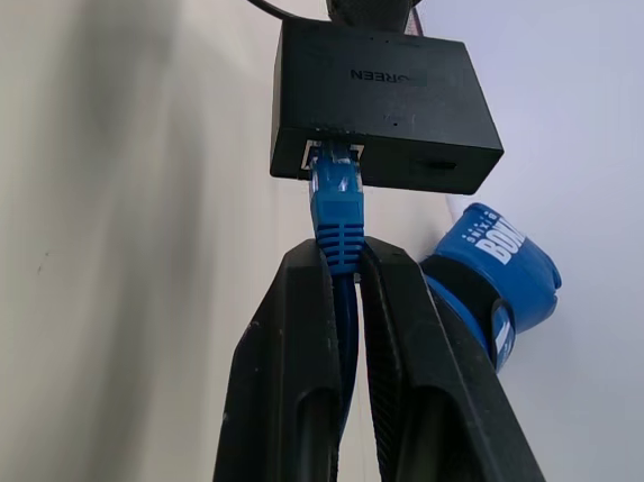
Q: I'm curious how wide the small black box is. Measure in cm. A rough figure will do.
A: 5 centimetres
